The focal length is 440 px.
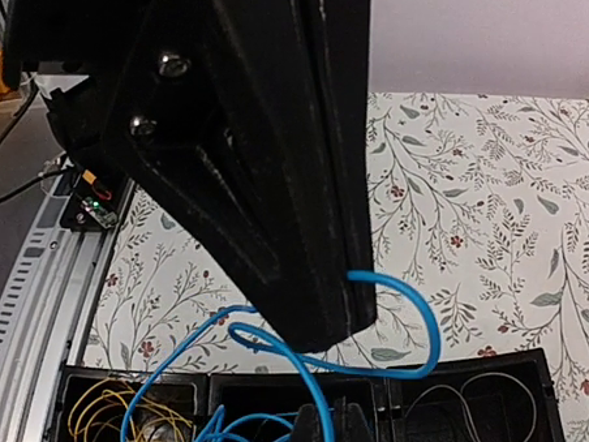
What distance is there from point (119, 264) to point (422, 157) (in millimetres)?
374

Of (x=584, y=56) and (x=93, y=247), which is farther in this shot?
(x=584, y=56)

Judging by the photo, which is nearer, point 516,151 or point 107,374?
point 107,374

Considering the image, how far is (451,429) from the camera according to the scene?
317 mm

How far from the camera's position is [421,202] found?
47.8 cm

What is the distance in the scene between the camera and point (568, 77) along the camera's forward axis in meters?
0.62

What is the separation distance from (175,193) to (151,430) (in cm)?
31.2

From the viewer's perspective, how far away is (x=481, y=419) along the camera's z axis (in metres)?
0.32

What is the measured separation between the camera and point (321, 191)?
0.08 meters

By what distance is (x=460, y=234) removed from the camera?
0.45 metres

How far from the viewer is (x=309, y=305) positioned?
0.08 metres

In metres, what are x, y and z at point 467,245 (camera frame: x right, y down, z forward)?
(0.178, 0.027, 0.437)

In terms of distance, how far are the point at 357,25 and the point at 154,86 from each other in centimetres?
4.6

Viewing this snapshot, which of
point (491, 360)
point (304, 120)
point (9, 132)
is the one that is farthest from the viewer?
point (9, 132)

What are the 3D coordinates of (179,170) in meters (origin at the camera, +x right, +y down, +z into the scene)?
(-0.027, -0.012, 0.102)

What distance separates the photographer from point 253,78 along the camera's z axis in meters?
0.07

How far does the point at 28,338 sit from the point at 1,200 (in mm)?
232

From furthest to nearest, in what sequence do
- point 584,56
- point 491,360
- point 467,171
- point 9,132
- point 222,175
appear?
point 9,132 > point 584,56 > point 467,171 > point 491,360 > point 222,175

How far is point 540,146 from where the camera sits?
52.1cm

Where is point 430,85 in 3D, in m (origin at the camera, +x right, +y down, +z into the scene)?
(0.217, -0.216, 0.666)

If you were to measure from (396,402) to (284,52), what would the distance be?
0.26 m

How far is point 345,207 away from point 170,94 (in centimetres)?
4.5

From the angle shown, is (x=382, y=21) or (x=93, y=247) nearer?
(x=93, y=247)
